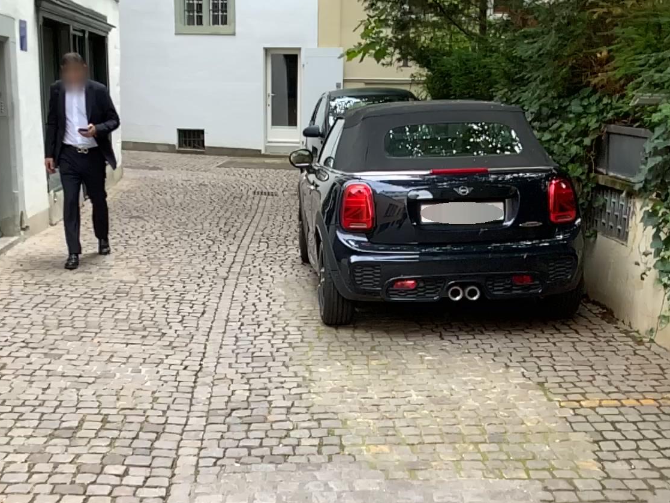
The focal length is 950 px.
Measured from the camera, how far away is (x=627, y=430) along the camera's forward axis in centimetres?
436

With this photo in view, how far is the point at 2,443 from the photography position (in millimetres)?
4049

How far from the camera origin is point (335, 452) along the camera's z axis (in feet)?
13.4

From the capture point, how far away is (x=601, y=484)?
375 centimetres

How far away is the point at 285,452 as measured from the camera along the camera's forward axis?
4.06 m

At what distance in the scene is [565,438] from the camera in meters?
4.25

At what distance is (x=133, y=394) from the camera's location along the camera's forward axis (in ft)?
15.8
